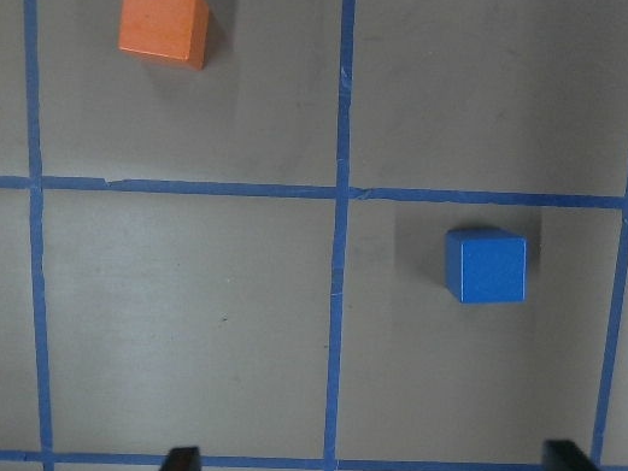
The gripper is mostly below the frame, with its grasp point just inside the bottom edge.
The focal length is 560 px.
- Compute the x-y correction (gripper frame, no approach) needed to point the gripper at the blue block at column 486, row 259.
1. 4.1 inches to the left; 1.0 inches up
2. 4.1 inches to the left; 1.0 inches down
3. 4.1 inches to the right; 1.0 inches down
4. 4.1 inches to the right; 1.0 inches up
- 4
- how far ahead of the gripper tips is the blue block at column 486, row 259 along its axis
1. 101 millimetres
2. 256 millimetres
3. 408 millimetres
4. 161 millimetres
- 2
